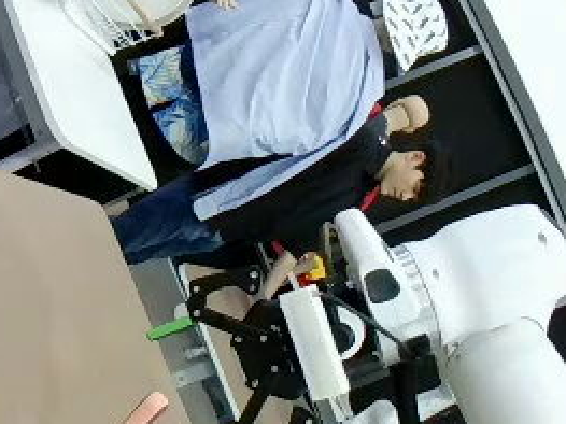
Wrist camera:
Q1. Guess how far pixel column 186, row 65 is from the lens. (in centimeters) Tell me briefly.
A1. Pixel column 186, row 65 has a depth from the camera of 201.5 centimeters.

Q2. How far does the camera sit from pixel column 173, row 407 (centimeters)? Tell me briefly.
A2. Pixel column 173, row 407 sits 111.8 centimeters from the camera.

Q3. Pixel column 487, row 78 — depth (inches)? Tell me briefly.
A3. The z-distance from the camera to pixel column 487, row 78 is 171.9 inches.

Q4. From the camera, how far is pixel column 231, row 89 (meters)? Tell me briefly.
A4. In this image, the depth of pixel column 231, row 89 is roughly 1.976 meters.

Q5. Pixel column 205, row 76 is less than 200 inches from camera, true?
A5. yes

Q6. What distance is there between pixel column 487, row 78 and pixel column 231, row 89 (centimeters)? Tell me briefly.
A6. Taking depth into account, pixel column 487, row 78 and pixel column 231, row 89 are 276.1 centimeters apart.

